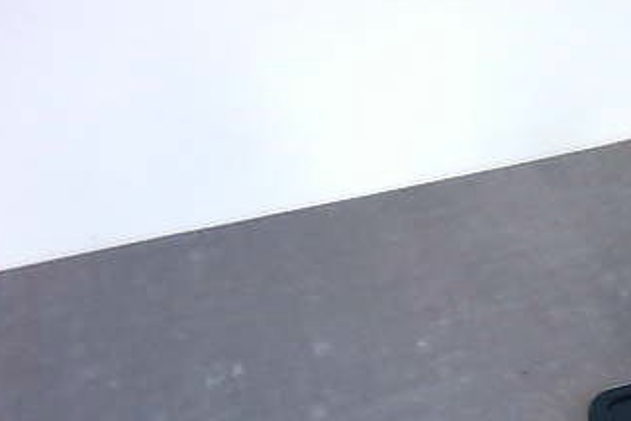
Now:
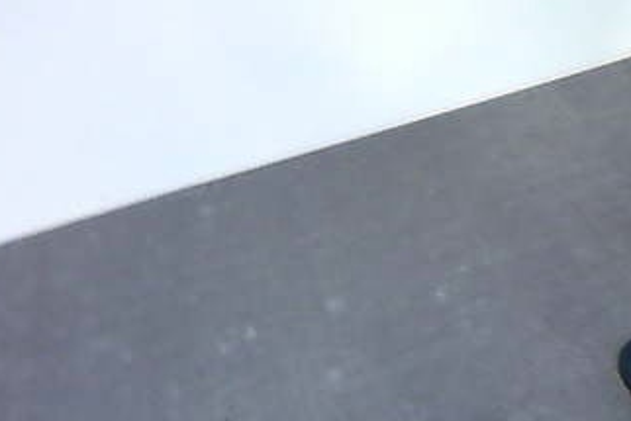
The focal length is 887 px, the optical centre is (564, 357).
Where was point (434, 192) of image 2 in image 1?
[417, 252]
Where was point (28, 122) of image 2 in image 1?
[36, 159]
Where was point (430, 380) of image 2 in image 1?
[411, 420]
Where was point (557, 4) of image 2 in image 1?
[539, 94]
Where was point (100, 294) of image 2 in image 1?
[90, 325]
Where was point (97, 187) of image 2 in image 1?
[92, 225]
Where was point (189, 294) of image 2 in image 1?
[178, 330]
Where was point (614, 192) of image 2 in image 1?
[585, 262]
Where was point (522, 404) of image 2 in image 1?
out of view
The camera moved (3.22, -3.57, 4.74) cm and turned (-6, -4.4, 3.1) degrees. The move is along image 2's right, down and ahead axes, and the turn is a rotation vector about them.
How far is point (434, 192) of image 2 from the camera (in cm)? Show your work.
Match in image 1: (417, 252)
Lens distortion: small
Corrected for the turn = (417, 252) rotated by (6, 4.4, -3.1) degrees = (476, 164)
Shift in x = 476 - 434 = 42 px
Pixels from centre = 476 - 564 = -88 px
Depth = (focal length × move right - pixels from centre × move ahead) / shift = (887 × 3.22 - (-88) × 4.74) / 42 = (2856.14 - (-417.12)) / 42 = 3273.26 / 42 = 77.9 cm
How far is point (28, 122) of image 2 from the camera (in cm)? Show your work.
Match in image 1: (36, 159)
Lens distortion: small
Corrected for the turn = (36, 159) rotated by (6, 4.4, -3.1) degrees = (100, 96)
Shift in x = 100 - 28 = 72 px
Pixels from centre = 100 - 564 = -464 px
Depth = (focal length × move right - pixels from centre × move ahead) / shift = (887 × 3.22 - (-464) × 4.74) / 72 = (2856.14 - (-2199.36)) / 72 = 5055.5 / 72 = 70.2 cm
